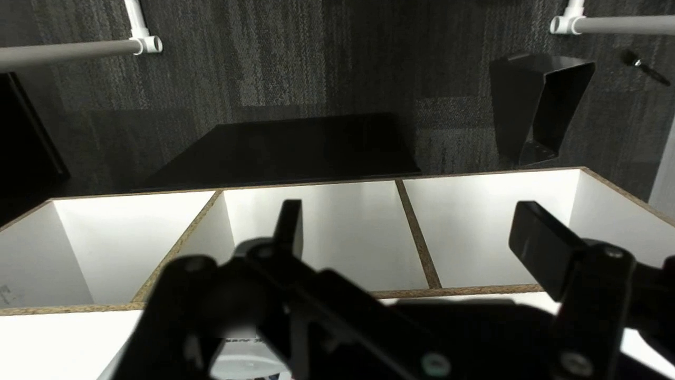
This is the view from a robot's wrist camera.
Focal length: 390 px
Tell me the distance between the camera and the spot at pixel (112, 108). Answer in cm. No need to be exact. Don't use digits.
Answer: one hundred five centimetres
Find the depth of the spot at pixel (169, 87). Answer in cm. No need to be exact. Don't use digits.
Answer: one hundred three centimetres
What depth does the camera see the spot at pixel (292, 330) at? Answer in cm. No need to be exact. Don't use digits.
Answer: ten centimetres
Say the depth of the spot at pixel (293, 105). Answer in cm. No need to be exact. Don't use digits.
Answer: one hundred five centimetres
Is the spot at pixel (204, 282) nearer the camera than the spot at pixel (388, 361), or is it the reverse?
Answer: the spot at pixel (388, 361)
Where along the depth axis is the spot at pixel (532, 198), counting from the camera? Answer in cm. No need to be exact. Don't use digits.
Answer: sixty-four centimetres
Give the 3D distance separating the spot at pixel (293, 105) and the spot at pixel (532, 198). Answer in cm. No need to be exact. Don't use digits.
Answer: sixty-five centimetres
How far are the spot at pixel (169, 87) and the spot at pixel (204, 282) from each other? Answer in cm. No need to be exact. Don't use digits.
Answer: one hundred six centimetres
